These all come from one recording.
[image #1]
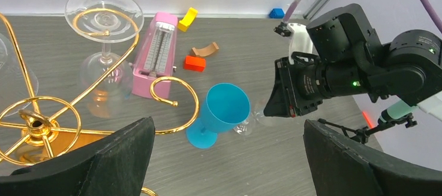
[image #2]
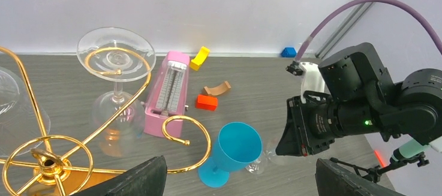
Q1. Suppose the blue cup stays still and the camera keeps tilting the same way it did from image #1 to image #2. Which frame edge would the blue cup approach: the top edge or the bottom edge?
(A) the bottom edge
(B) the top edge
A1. A

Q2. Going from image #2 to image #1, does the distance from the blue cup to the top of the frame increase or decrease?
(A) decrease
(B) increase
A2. A

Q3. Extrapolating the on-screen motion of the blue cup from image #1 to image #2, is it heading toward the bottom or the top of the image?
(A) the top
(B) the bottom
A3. B

